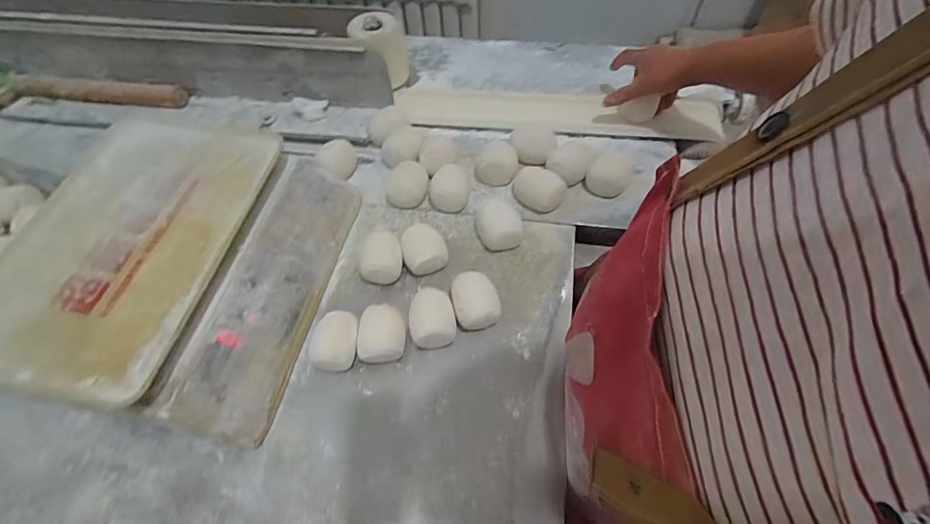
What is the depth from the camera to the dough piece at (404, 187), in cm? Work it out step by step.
Edge pixels: (408, 160), (407, 209)
Actual span across the view ~ 6.7 cm
Span in pixels = sqrt((408 - 407)**2 + (209 - 160)**2) = 49 px
Focal length ~ 450 px
Depth = focal length * actual span / span in pixels = 450 * 6.7 / 49 = 61.5 cm
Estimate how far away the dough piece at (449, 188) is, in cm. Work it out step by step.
Edge pixels: (449, 163), (449, 213)
Actual span across the view ~ 6.6 cm
Span in pixels = 213 - 163 = 50 px
Depth = focal length * actual span / span in pixels = 450 * 6.6 / 50 = 59.4 cm
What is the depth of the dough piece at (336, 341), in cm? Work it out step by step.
Edge pixels: (335, 310), (336, 372)
Actual span across the view ~ 6.8 cm
Span in pixels = sqrt((336 - 335)**2 + (372 - 310)**2) = 62 px
Depth = focal length * actual span / span in pixels = 450 * 6.8 / 62 = 49.4 cm
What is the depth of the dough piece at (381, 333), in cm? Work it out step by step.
Edge pixels: (382, 303), (382, 363)
Actual span across the view ~ 6.5 cm
Span in pixels = 363 - 303 = 60 px
Depth = focal length * actual span / span in pixels = 450 * 6.5 / 60 = 48.8 cm
